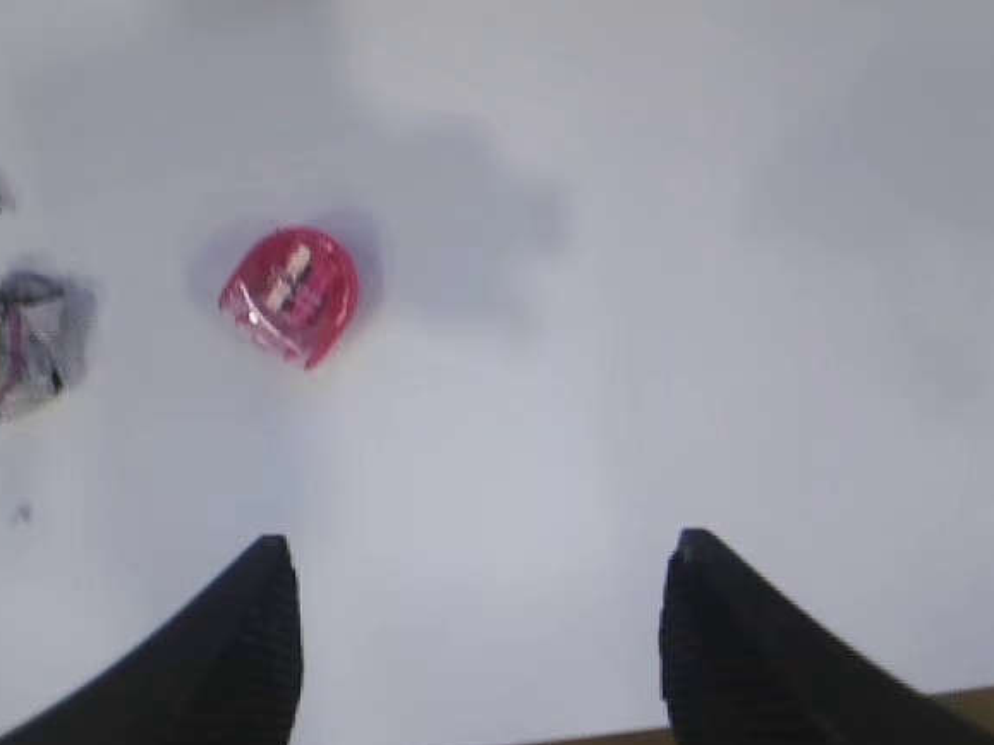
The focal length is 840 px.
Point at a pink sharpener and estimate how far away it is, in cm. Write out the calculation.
Pixel: (289, 294)
Opposite edges: (258, 343), (336, 238)
Size in the image = sqrt((336 - 258)^2 + (343 - 238)^2) = 131 px
Actual size ≈ 4.1 cm
Distance from the camera = focal length * actual size / size in the image = 840 * 4.1 / 131 = 26.3 cm
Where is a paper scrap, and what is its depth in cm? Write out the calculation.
Pixel: (0, 342)
Opposite edges: (7, 420), (19, 269)
Size in the image = sqrt((19 - 7)^2 + (420 - 269)^2) = 151 px
Actual size ≈ 4.8 cm
Distance from the camera = focal length * actual size / size in the image = 840 * 4.8 / 151 = 26.7 cm
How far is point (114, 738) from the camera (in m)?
0.071
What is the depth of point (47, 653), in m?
0.283
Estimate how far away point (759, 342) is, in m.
0.290
